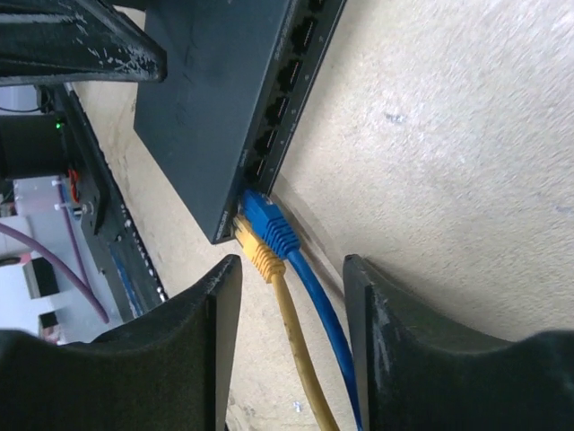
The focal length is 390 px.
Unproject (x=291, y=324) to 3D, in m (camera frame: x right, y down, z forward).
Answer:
(0.002, 0.044, 0.157)

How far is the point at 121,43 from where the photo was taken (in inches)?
5.93

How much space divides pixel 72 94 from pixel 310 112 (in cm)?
34.9

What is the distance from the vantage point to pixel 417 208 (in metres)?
0.13

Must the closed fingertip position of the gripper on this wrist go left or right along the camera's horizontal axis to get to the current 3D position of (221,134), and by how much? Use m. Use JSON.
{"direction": "left", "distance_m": 0.030}

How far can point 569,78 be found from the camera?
8.9 cm

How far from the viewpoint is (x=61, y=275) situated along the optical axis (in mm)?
612

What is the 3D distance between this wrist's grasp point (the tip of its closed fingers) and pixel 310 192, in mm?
42

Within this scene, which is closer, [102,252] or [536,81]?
[536,81]

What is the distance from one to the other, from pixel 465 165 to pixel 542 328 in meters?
0.05

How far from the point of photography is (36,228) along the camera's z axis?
0.72 metres

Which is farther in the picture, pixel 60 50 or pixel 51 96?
pixel 51 96

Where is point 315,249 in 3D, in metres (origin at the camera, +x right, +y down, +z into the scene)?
(0.012, 0.014, 0.167)

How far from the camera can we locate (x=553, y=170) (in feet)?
0.31

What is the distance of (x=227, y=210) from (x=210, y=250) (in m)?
0.07

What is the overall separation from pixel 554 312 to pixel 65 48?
0.19 metres

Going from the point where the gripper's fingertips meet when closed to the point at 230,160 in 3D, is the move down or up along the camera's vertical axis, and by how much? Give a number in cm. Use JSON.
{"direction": "up", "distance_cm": 5.1}

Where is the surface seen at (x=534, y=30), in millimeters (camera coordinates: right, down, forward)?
(60, -45, 93)

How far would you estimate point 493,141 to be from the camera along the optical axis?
10.4 centimetres

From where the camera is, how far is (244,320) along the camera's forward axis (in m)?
0.22

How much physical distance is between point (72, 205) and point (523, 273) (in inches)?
19.15

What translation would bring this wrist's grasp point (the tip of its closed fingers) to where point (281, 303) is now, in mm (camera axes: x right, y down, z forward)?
(-4, 8, 15)

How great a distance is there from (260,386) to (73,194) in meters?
0.30

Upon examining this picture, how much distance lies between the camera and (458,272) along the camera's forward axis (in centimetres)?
11.9

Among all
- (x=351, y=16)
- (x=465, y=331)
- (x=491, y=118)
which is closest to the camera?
(x=465, y=331)

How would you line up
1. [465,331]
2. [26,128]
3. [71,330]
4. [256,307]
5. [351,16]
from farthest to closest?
[71,330]
[26,128]
[256,307]
[351,16]
[465,331]

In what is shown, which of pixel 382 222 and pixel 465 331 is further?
pixel 382 222
